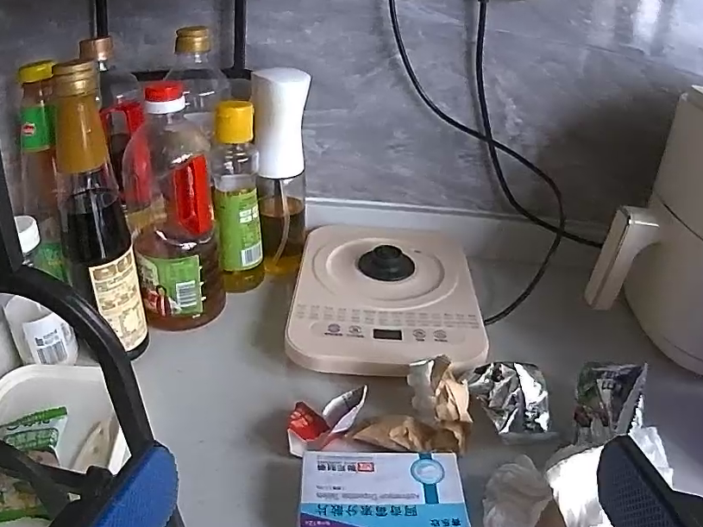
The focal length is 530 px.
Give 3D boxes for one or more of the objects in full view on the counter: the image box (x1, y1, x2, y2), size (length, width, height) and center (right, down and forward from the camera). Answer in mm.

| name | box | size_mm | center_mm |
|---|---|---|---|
| crumpled brown paper | [408, 355, 472, 453] | [56, 23, 71] | [58, 98, 358] |

